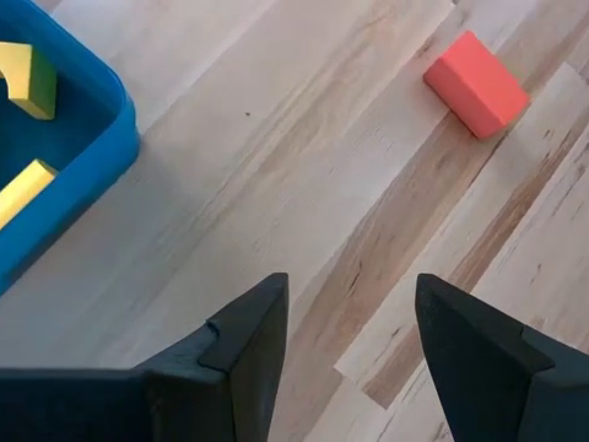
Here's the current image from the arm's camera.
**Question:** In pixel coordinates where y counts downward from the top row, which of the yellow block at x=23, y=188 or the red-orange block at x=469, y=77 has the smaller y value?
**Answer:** The red-orange block.

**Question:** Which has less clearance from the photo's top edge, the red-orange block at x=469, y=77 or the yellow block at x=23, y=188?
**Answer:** The red-orange block.

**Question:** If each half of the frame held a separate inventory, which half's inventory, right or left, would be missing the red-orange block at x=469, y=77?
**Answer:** Left.

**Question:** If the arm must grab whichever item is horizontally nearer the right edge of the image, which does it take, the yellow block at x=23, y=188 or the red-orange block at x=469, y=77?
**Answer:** The red-orange block.

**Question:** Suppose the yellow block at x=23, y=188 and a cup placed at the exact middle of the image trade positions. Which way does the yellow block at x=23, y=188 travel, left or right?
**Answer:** Right.

